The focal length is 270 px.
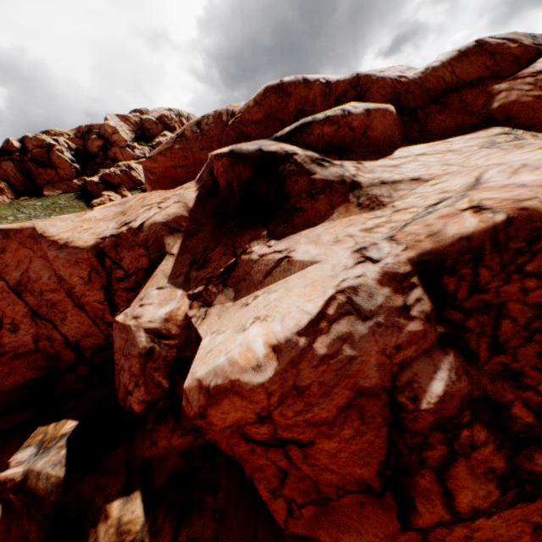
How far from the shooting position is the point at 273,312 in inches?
301

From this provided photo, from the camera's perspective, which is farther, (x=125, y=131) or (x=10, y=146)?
(x=125, y=131)

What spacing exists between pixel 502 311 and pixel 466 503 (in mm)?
4031

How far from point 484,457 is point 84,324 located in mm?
19082

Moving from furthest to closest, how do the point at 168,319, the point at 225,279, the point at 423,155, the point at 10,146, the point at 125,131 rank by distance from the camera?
the point at 125,131, the point at 10,146, the point at 423,155, the point at 225,279, the point at 168,319

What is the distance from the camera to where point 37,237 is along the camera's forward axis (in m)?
16.4

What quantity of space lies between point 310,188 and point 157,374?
9937mm

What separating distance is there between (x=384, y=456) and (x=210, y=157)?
14.8 meters

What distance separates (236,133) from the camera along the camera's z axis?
19.8 meters

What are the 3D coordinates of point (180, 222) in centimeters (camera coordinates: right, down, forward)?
(-484, -261, 1455)

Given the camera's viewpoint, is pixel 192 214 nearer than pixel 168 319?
No

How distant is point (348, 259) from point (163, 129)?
283 feet

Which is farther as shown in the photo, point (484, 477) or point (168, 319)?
point (168, 319)

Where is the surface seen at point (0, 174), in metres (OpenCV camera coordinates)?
(-51.79, -18.40, 51.88)

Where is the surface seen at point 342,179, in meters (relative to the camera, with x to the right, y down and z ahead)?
(3.18, -4.08, 12.04)

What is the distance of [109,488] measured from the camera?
342 inches

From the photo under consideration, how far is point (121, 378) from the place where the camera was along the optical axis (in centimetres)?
1091

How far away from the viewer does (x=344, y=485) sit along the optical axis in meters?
6.80

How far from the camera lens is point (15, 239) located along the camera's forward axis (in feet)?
55.7

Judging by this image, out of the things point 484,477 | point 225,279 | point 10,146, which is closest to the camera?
point 484,477

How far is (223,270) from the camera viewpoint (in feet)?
38.6

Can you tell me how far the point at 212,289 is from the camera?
11.3m

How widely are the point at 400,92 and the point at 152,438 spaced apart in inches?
874
